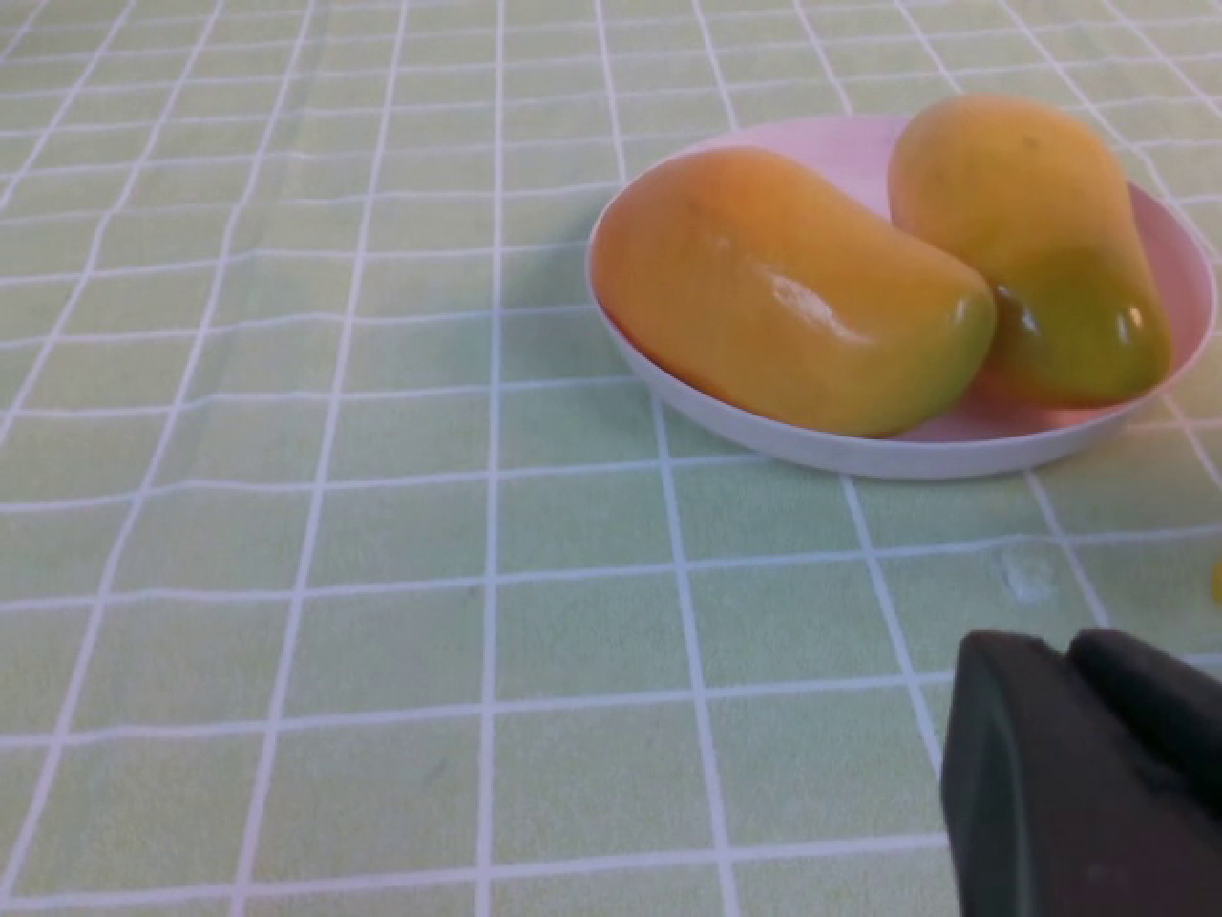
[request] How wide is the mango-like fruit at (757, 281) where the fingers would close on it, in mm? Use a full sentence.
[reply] A gripper closing on the mango-like fruit at (757, 281) needs an opening of about 63mm.
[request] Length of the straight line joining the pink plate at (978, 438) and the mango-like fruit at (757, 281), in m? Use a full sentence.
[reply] A string stretched from the pink plate at (978, 438) to the mango-like fruit at (757, 281) would measure 0.078m.
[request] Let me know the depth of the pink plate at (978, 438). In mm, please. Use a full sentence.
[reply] From the lens, the pink plate at (978, 438) is about 314mm away.
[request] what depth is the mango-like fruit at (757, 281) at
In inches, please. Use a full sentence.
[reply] The range from the camera to the mango-like fruit at (757, 281) is 11.5in.
